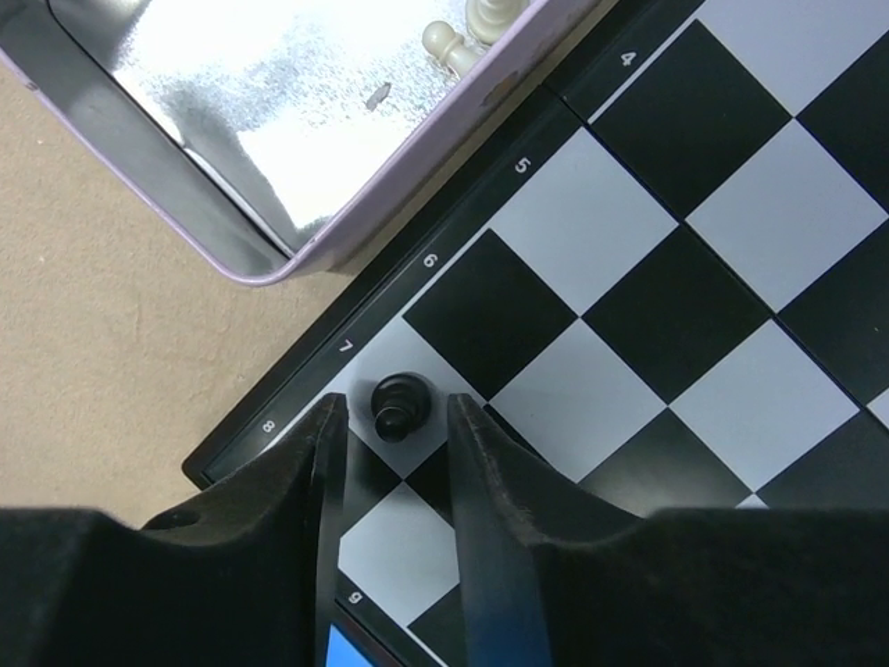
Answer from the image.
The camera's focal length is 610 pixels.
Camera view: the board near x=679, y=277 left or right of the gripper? right
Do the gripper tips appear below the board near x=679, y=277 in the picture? yes
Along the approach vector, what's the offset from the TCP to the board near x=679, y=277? 0.8 inches
